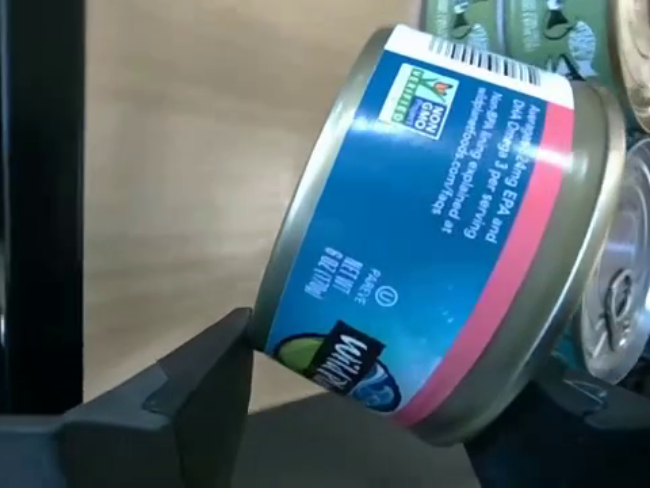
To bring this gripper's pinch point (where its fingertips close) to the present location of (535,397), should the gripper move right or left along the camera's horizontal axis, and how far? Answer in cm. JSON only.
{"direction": "right", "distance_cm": 2.7}

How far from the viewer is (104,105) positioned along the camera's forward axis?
4.04 inches

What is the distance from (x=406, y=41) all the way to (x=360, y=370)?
54 millimetres

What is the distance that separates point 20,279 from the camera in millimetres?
70

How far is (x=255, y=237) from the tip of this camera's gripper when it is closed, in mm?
42

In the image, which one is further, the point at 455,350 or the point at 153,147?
the point at 153,147

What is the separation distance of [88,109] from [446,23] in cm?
12.2

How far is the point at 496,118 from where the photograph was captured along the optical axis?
0.066m

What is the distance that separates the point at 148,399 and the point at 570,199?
66 millimetres

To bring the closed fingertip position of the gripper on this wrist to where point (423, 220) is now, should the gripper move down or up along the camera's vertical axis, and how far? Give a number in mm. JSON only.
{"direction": "up", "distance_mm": 24}

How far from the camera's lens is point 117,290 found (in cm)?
10.9

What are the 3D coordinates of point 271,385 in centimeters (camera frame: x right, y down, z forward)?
(-1.8, 4.7, 14.5)

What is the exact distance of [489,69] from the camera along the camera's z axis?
0.234 ft

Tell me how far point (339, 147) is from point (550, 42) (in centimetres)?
10.4

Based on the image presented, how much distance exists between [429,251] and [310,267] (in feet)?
0.058

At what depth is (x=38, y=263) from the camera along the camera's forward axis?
0.232ft

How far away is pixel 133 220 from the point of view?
0.361 feet

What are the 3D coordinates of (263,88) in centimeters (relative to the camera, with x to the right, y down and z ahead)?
(-1.8, -4.6, 13.0)

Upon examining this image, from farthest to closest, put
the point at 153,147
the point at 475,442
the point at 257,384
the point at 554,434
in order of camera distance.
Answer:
the point at 257,384 → the point at 153,147 → the point at 475,442 → the point at 554,434

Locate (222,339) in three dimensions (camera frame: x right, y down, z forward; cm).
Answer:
(-2.0, 1.9, 8.4)

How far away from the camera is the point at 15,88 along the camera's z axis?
65 mm

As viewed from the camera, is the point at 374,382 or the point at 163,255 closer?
the point at 374,382

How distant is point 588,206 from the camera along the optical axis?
0.063m

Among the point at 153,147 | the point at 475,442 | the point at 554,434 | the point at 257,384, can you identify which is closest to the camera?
the point at 554,434

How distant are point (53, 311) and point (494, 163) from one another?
0.076 metres

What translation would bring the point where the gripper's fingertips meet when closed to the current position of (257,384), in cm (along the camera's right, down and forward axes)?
(-2.7, 2.6, 3.2)
